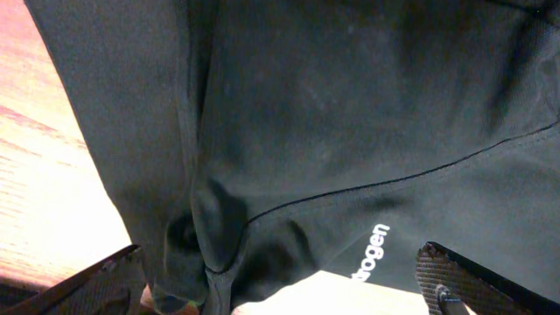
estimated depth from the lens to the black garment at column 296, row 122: 14.8 centimeters
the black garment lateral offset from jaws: right: 0.8 centimeters
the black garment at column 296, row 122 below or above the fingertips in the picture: above
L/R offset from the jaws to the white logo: right: 5.7 centimeters
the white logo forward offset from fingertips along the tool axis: 6.2 centimeters
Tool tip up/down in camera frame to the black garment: up
